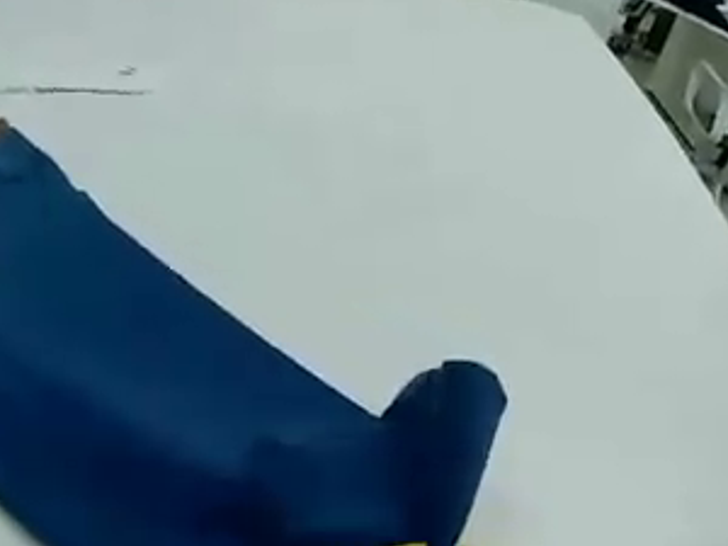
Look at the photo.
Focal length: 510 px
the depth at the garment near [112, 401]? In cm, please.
16.2

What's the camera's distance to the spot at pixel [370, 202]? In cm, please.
27.2

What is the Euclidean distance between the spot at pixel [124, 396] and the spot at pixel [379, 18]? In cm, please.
51.5

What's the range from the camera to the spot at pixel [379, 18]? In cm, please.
54.1

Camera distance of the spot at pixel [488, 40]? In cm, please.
53.6

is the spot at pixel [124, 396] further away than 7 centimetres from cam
yes

